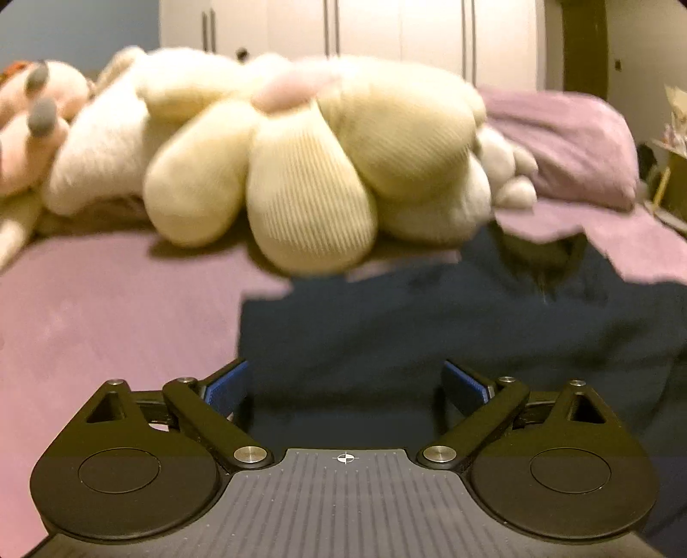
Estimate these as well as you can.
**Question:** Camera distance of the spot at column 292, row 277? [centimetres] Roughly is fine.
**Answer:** The depth is 36cm.

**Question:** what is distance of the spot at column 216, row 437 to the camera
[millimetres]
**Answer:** Looks like 67mm.

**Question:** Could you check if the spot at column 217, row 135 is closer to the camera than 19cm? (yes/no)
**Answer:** No

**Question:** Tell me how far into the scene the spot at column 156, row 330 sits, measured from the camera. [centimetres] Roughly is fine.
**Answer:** About 28cm.

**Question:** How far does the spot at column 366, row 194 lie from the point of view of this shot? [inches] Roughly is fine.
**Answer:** It's about 13in away.

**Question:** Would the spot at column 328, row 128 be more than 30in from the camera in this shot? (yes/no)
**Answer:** No

